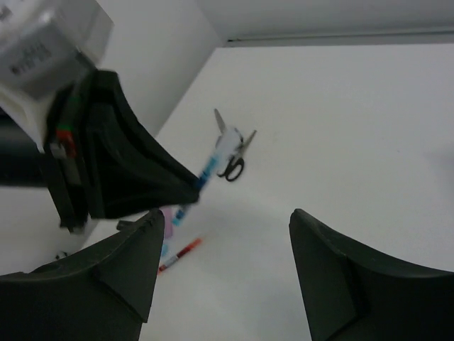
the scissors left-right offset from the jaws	12 mm right
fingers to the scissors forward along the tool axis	278 mm
